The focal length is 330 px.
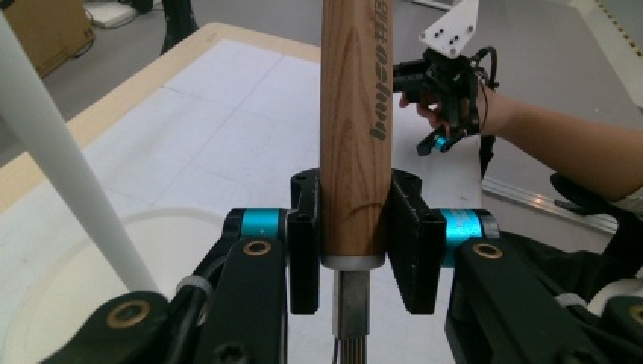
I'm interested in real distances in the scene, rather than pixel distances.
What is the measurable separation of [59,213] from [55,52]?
1.641 metres

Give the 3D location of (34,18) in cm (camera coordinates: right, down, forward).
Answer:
(-121.9, -69.3, 138.9)

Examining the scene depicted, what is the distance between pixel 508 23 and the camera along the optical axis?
2819 millimetres

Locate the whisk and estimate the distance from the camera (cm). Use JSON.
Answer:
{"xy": [357, 128], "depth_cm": 9.2}

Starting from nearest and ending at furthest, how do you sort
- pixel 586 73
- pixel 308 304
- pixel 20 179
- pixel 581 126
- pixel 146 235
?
pixel 308 304 < pixel 146 235 < pixel 20 179 < pixel 581 126 < pixel 586 73

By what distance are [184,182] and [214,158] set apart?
0.054 meters

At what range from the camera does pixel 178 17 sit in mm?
1171

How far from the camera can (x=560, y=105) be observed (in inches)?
77.16

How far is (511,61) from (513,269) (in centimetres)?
272.3

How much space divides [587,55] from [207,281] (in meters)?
3.393

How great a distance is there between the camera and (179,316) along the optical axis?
5.9 centimetres

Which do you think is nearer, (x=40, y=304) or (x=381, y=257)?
(x=381, y=257)

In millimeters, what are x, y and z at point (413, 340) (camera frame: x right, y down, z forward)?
(87, 151, 313)

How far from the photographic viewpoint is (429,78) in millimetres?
409

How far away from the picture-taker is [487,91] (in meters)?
0.427

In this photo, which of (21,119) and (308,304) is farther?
(21,119)

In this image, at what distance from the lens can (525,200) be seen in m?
1.416

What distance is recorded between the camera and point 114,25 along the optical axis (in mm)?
1884
